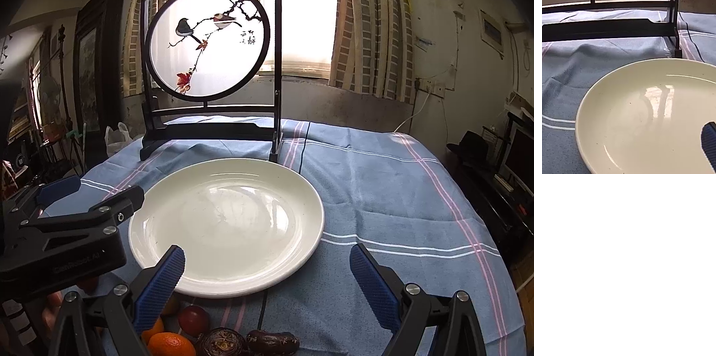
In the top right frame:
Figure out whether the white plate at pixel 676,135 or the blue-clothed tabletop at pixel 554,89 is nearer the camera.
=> It looks like the white plate is nearer.
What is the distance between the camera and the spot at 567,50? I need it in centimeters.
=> Estimated at 43.3 cm.
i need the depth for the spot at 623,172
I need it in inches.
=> Around 8.1 in.
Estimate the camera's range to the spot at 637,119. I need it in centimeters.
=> I'd estimate 27.2 cm.
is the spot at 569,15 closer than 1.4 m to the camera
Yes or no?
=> Yes
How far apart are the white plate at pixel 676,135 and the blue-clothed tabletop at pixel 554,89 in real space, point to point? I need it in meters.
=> I'd say 0.202 m.
